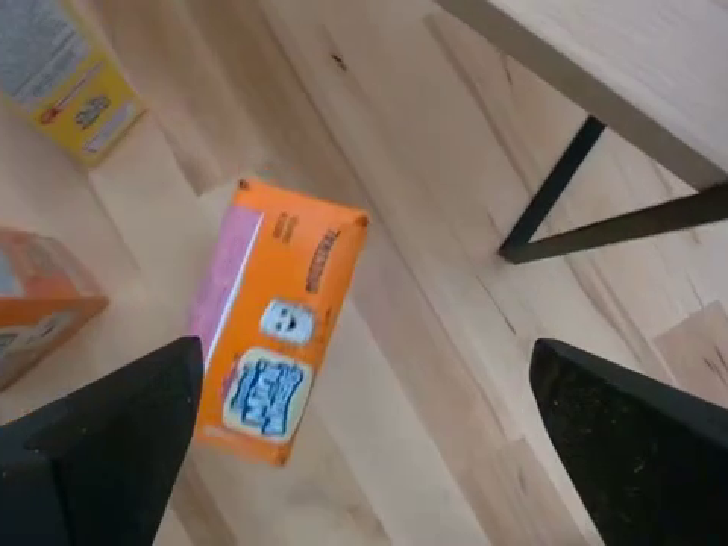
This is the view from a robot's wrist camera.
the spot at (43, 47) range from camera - 164 mm
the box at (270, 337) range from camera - 144 mm
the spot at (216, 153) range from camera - 251 mm
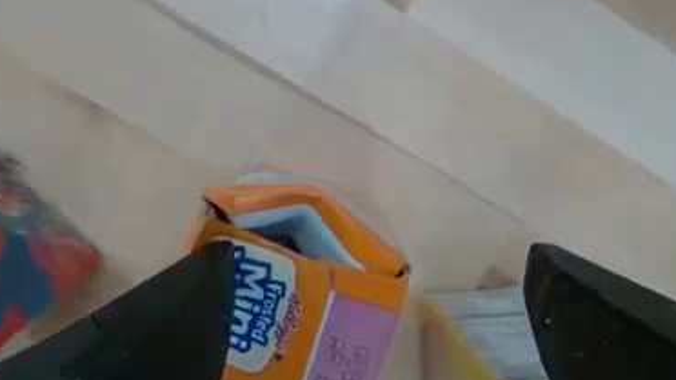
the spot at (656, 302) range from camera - 81 mm
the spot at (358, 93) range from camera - 219 mm
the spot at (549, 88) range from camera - 225 mm
